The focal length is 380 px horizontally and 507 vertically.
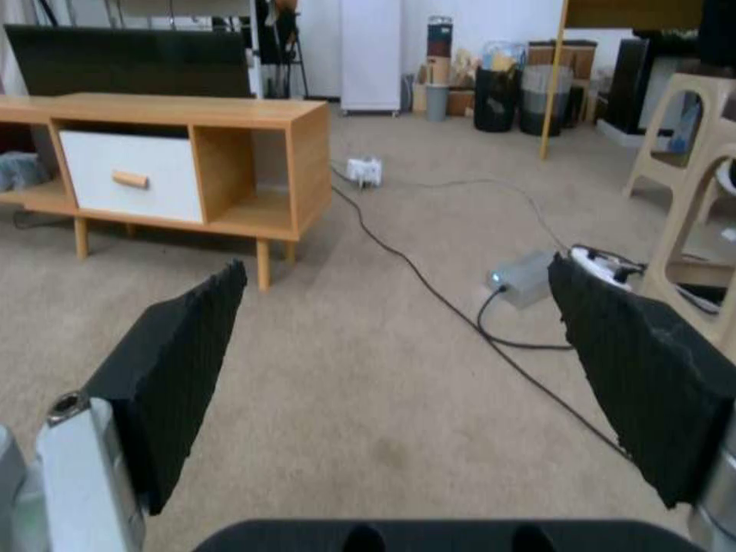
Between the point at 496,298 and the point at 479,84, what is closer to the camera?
the point at 496,298

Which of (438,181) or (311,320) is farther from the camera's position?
(438,181)

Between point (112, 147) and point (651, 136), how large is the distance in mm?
2206

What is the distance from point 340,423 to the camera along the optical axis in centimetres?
76.6

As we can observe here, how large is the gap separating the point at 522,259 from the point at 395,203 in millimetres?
690

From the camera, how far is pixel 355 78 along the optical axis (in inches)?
133.61

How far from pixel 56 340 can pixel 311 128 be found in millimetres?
794

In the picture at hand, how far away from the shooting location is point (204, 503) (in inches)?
24.96

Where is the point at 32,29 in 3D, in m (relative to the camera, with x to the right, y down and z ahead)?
(-1.243, -0.686, 1.393)

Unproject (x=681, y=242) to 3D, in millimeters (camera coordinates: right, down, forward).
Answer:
(780, -62, 922)

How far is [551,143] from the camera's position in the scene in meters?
2.664

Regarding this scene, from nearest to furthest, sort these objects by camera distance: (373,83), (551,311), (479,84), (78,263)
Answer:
(551,311) < (78,263) < (479,84) < (373,83)

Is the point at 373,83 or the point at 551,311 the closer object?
the point at 551,311

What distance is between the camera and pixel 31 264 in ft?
4.202

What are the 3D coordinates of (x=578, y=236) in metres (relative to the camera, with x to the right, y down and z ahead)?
(0.828, -0.117, 1.463)

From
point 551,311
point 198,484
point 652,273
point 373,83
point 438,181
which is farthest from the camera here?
point 373,83

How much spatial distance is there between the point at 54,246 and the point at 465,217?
1594 mm

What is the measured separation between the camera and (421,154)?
241.2 centimetres

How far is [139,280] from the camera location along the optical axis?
1.198m

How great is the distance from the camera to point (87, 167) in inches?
45.54

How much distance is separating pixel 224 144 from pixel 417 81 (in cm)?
285.5

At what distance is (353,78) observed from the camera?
3396mm

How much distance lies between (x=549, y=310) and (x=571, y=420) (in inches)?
13.39
